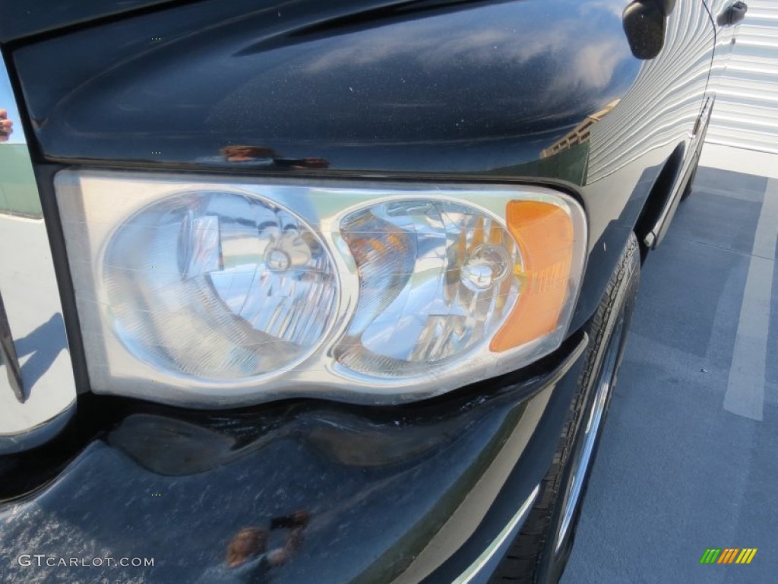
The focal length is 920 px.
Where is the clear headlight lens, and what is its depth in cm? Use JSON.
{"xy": [312, 284], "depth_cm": 86.3}
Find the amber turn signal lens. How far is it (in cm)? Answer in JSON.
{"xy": [538, 271], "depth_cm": 87.5}
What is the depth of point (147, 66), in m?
0.825
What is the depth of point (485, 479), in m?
0.874
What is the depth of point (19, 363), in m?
0.867
